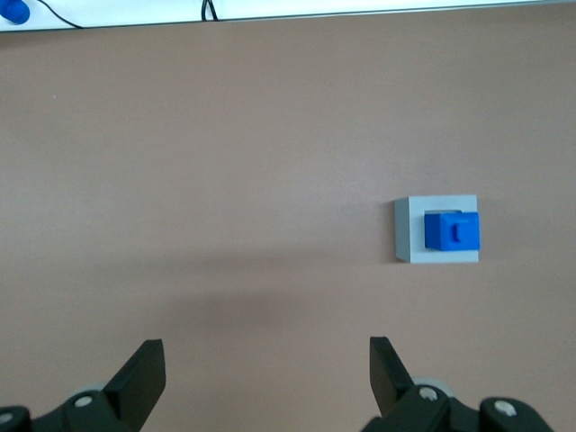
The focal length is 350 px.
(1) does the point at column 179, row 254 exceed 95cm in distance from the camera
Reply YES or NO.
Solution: NO.
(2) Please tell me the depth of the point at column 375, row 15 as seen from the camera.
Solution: About 54.8cm.
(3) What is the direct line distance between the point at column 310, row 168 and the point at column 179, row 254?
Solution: About 25.0cm.
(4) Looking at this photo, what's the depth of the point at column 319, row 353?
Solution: About 54.7cm.
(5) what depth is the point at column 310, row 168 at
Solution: About 55.0cm.
